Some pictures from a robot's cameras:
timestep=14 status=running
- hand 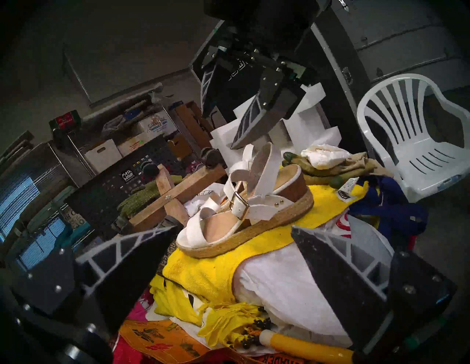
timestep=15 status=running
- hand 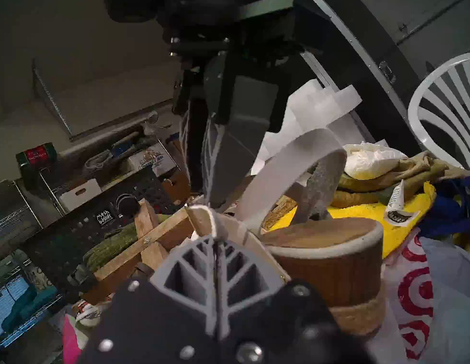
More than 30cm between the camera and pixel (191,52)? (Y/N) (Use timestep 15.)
N
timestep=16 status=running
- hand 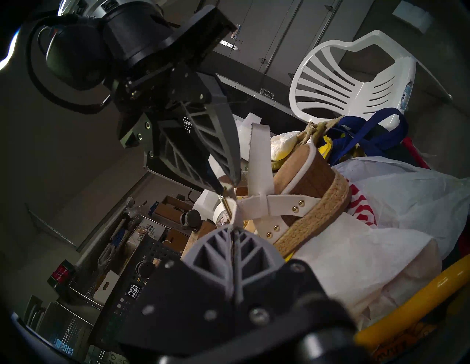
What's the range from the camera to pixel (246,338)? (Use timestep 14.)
18.2cm
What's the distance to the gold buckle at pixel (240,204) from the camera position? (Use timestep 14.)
20.5cm
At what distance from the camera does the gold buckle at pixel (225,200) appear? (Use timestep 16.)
15.1cm
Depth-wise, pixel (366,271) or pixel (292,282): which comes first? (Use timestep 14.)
Pixel (366,271)
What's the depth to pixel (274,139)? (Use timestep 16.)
32.6cm
